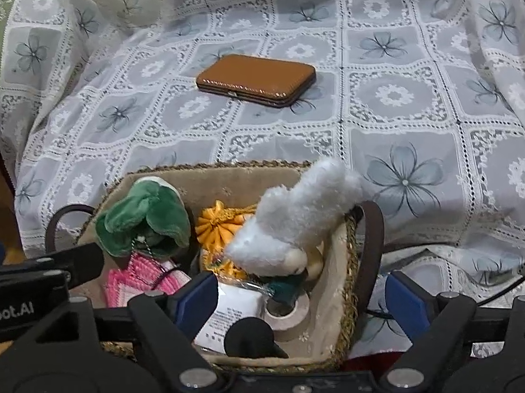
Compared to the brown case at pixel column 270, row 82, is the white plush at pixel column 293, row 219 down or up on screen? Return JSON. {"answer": "down"}
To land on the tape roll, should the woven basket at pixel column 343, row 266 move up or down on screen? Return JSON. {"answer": "down"}
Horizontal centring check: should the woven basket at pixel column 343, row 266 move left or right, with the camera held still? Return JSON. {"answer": "left"}
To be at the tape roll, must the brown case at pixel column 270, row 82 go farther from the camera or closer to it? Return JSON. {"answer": "closer"}
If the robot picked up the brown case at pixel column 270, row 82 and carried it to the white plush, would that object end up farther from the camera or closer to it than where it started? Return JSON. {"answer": "closer"}
